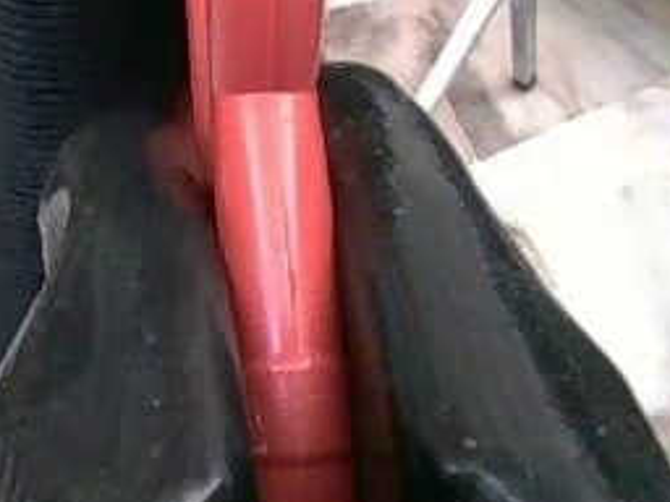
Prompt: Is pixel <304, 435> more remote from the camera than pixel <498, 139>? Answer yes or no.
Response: No.

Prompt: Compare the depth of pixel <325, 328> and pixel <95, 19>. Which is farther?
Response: That would be pixel <95, 19>.

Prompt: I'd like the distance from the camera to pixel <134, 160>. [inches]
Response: 3.1 in, roughly.

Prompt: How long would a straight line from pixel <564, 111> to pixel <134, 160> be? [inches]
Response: My estimate is 53.8 in.

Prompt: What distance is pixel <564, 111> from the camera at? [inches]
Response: 55.2 in, roughly.

